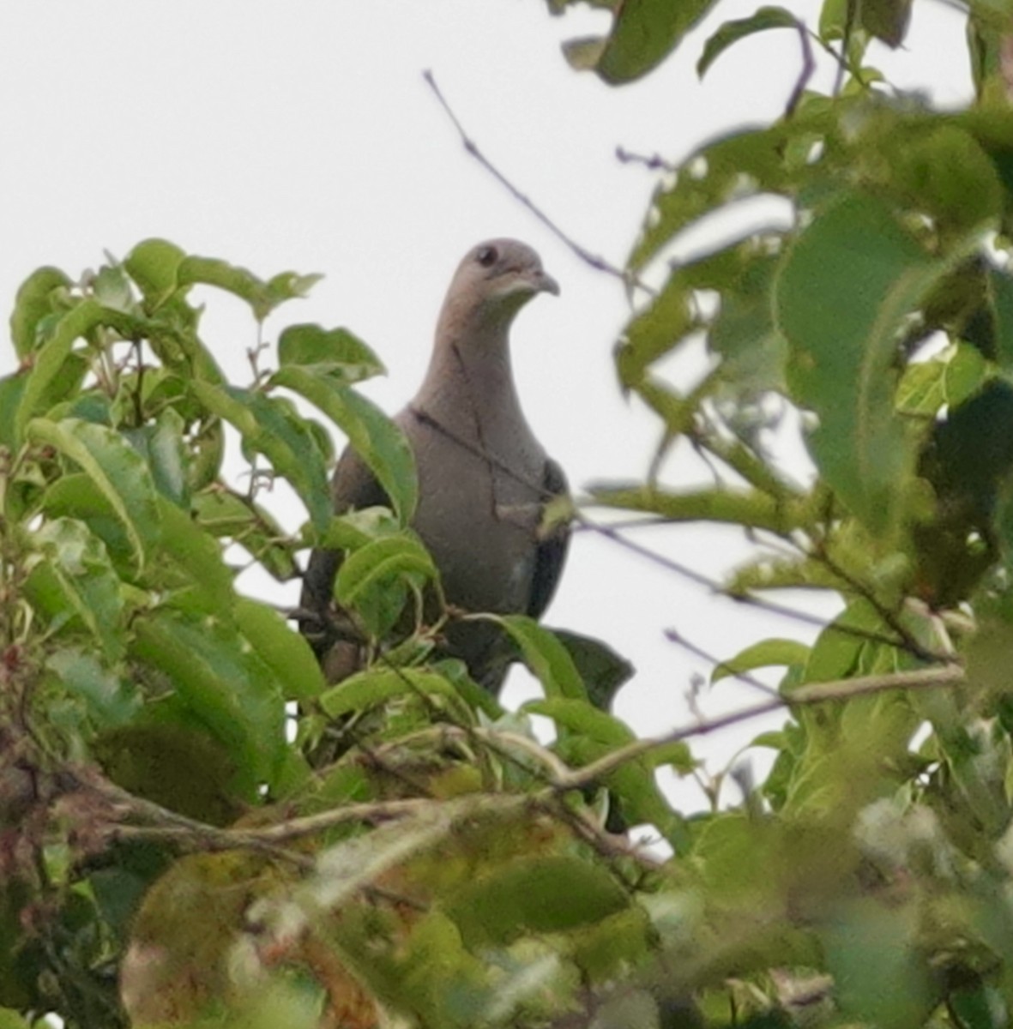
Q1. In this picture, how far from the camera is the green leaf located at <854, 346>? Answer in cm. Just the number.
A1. 216.3

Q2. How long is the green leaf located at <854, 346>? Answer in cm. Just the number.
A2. 19.0

